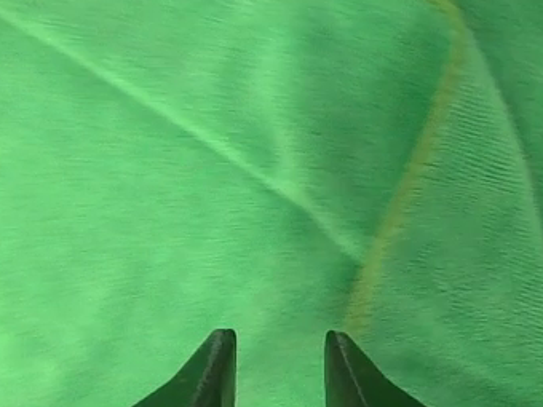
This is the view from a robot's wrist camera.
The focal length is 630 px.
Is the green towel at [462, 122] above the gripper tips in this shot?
yes
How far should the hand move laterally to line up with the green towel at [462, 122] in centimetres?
right by 5.1
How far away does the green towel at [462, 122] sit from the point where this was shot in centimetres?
17.2
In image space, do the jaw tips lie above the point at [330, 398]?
yes
